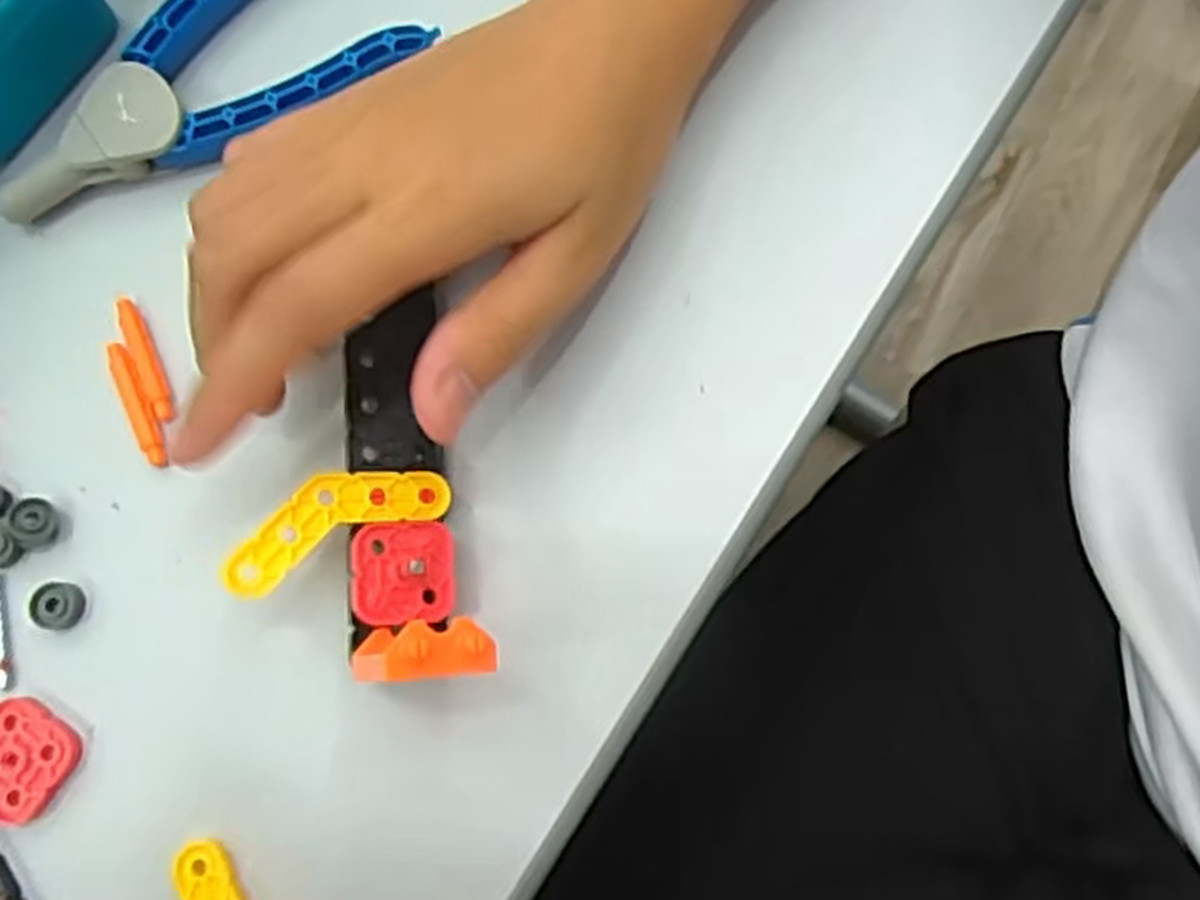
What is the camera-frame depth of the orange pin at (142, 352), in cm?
29.0
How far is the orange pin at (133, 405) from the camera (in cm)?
28.7
